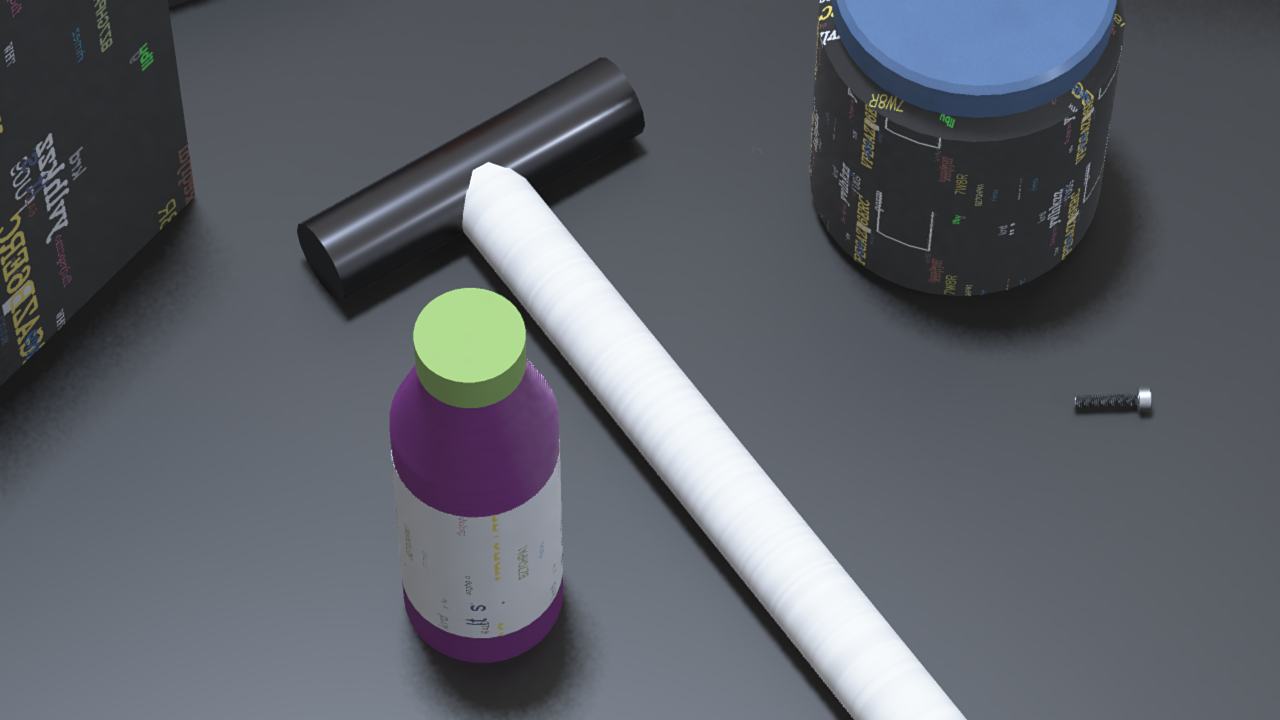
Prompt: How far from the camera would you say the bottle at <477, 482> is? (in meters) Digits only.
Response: 1.26

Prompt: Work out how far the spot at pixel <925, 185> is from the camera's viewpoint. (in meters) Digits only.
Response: 1.35

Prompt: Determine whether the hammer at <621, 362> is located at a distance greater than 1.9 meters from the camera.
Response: No.

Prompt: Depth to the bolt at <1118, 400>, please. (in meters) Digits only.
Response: 1.38

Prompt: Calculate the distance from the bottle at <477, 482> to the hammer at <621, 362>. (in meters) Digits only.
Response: 0.12

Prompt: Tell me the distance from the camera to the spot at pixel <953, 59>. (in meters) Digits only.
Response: 1.32

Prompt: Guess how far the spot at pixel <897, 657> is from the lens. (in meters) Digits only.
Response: 1.31

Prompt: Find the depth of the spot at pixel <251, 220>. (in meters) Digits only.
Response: 1.42

